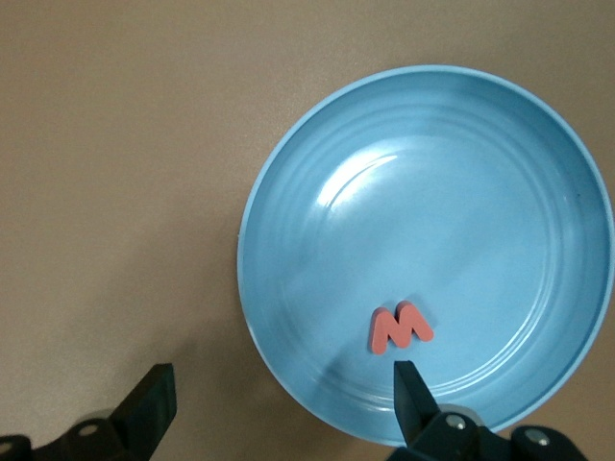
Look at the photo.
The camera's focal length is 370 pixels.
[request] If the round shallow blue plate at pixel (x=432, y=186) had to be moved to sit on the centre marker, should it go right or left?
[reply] left
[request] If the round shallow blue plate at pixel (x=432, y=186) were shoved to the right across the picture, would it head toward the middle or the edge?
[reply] the edge
